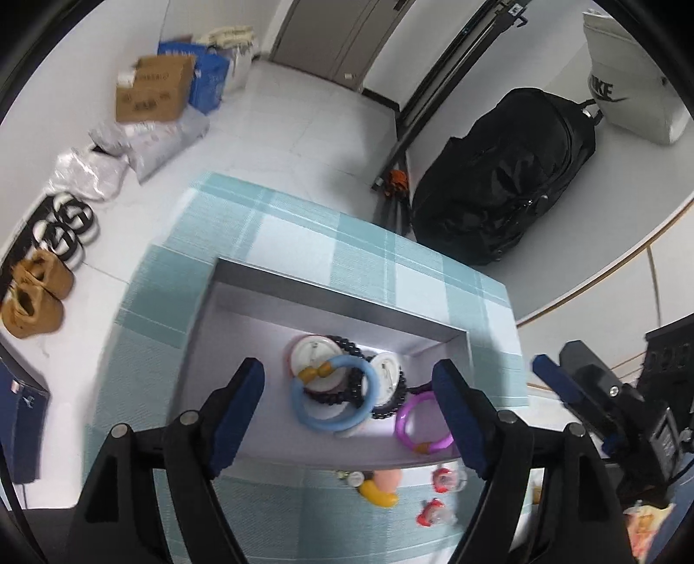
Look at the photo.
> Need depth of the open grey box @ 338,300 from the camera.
16.1 cm
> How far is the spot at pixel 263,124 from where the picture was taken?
102.2 cm
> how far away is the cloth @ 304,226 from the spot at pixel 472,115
90.5 cm
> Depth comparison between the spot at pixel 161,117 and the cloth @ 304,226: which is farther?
The spot at pixel 161,117
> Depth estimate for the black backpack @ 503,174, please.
34.9 cm
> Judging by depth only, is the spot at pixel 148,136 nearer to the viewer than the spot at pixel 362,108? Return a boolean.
True
